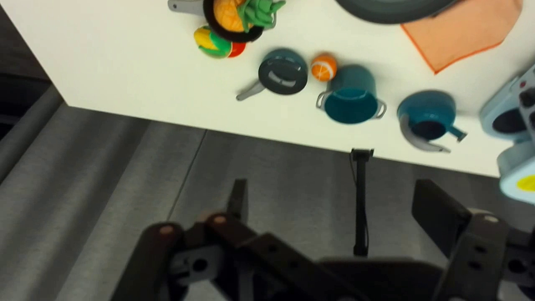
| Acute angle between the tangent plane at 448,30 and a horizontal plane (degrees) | 2 |
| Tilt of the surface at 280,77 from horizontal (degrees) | 5 |
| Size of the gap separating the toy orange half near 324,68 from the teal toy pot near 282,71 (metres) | 0.012 |
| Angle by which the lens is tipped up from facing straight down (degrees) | 55 |
